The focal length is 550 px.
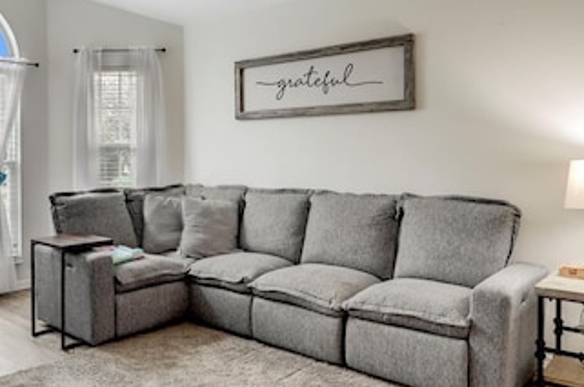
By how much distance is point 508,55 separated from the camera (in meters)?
3.69

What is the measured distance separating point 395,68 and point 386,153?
2.02 feet

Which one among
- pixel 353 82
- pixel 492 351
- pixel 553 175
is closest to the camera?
pixel 492 351

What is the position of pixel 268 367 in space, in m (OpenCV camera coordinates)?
(-0.16, 1.03, 3.36)

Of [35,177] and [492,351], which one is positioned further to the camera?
[35,177]

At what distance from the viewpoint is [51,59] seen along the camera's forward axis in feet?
15.6

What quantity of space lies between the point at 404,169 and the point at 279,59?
1.38 meters

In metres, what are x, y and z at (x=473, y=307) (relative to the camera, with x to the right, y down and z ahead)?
(0.87, 0.56, 3.03)

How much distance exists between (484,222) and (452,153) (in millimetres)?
560

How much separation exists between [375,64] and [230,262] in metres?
1.80

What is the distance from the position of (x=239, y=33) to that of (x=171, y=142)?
1.24 meters

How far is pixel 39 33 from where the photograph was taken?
4.67m

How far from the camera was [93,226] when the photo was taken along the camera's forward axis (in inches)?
161

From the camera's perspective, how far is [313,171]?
14.8 ft

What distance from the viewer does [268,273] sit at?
3.81m

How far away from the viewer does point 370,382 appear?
327 centimetres

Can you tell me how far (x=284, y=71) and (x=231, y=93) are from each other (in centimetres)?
61

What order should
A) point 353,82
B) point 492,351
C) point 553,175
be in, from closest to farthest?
1. point 492,351
2. point 553,175
3. point 353,82

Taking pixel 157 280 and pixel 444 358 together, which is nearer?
pixel 444 358

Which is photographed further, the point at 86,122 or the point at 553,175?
the point at 86,122

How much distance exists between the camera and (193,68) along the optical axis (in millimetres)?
5195

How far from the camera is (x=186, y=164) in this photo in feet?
17.5

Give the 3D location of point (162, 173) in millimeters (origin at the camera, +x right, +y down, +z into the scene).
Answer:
(-1249, -192, 5129)
